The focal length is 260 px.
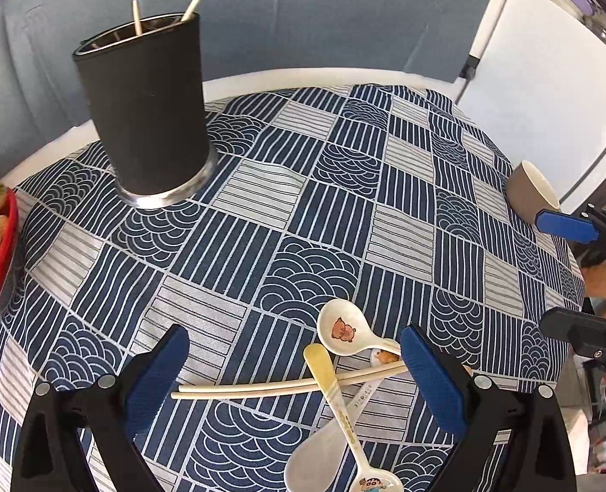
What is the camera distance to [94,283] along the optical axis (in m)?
0.173

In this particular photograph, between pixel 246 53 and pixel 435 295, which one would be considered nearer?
pixel 435 295

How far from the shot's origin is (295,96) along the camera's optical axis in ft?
1.156

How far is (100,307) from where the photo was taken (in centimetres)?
16.5

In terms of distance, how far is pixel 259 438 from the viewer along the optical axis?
144 mm

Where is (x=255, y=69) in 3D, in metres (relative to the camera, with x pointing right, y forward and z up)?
(-0.076, 0.365, 0.297)

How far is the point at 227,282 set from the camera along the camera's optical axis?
19.8cm

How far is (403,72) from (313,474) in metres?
0.710

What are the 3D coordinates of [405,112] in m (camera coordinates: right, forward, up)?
(0.177, 0.386, 0.230)

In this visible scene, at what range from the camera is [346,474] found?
13.6cm

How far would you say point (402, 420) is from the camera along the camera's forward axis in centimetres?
16.2

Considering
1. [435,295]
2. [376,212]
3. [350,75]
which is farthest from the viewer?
[350,75]

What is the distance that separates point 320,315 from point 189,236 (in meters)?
0.128

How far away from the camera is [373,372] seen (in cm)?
17.2

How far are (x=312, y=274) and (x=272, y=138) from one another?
173 mm

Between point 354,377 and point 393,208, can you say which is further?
point 393,208

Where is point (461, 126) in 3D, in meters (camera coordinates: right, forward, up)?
(0.327, 0.429, 0.248)

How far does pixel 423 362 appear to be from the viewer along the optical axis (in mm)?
85

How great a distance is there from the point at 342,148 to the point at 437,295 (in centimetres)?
20.1

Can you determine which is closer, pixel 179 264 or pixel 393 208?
pixel 179 264

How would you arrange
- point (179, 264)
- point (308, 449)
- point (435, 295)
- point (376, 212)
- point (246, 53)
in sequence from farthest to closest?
1. point (246, 53)
2. point (376, 212)
3. point (435, 295)
4. point (179, 264)
5. point (308, 449)

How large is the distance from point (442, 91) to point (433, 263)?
65.1 cm

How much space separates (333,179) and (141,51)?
216 mm
